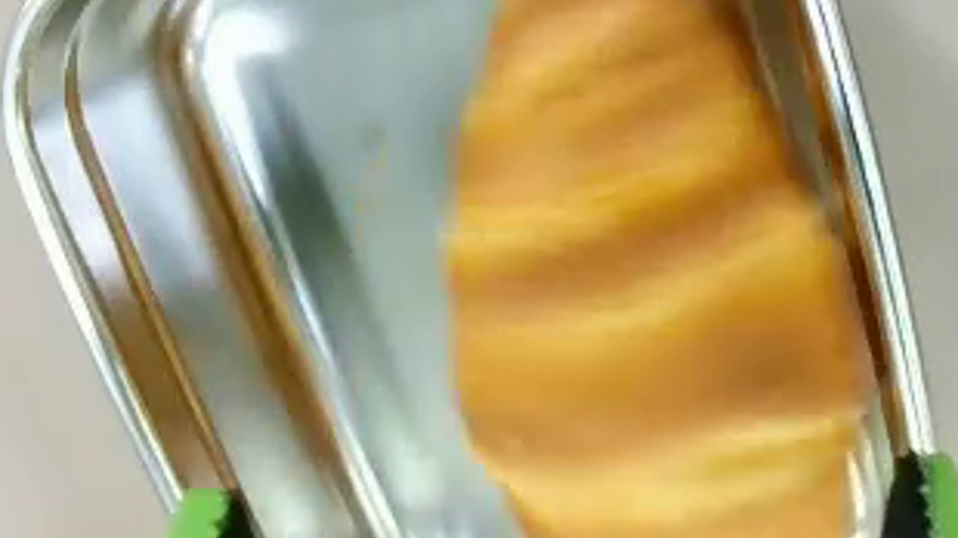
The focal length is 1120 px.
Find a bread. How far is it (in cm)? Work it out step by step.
Pixel: (653, 307)
Edge pixels: (454, 323), (851, 289)
Size in the image = sqrt((851 - 454)^2 + (323 - 289)^2) = 398 px
Real size ≈ 6.3 cm
Distance from the camera = focal length * real size / size in the image = 1120 * 6.3 / 398 = 17.7 cm
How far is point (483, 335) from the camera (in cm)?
17.9
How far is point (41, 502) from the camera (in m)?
0.263
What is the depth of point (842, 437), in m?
0.169
